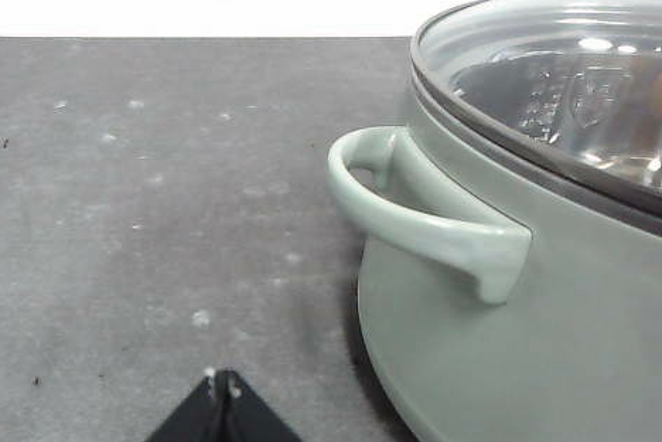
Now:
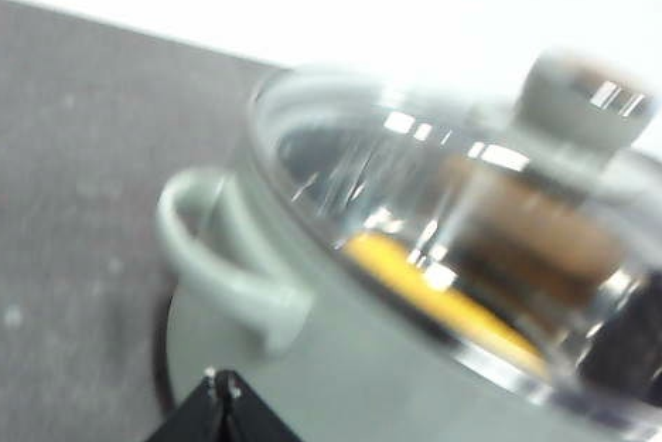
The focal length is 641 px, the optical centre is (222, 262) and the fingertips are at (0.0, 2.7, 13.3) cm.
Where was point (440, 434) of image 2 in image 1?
out of view
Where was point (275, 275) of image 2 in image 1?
[478, 214]
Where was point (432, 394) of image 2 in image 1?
out of view
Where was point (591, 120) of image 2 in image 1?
out of view
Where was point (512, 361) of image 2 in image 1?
out of view
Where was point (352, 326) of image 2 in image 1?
[593, 250]
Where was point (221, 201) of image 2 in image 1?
[397, 152]
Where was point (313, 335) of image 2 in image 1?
[539, 271]
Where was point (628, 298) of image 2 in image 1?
out of view
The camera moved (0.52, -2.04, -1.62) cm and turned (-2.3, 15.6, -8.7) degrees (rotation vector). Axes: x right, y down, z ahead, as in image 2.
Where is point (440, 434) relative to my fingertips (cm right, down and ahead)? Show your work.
Same point in image 1: out of view, so can't triangulate
Depth by eye ≈ 18.7 cm
Right of the camera = (x - centre x) * depth / focal length = (440 - 222) * 18.7 / 641 = 6.4 cm
Down from the camera = (y - centre y) * depth / focal length = (434 - 262) * 18.7 / 641 = 5.0 cm
Offset = (right, down, depth) - fingertips = (6.4, 5.0, 18.7) - (0.0, 2.7, 13.3) = (6.4, 2.3, 5.4) cm
If I closed now, would that point be between the fingertips? no
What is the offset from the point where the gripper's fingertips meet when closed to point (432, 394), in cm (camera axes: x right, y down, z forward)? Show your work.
Same point in image 1: out of view, so can't triangulate
Depth by eye ≈ 18.4 cm
Right of the camera = (x - centre x) * depth / focal length = (432 - 222) * 18.4 / 641 = 6.0 cm
Down from the camera = (y - centre y) * depth / focal length = (394 - 262) * 18.4 / 641 = 3.8 cm
Offset = (right, down, depth) - fingertips = (6.0, 3.8, 18.4) - (0.0, 2.7, 13.3) = (6.0, 1.1, 5.1) cm
If I closed now, would that point be between the fingertips? no
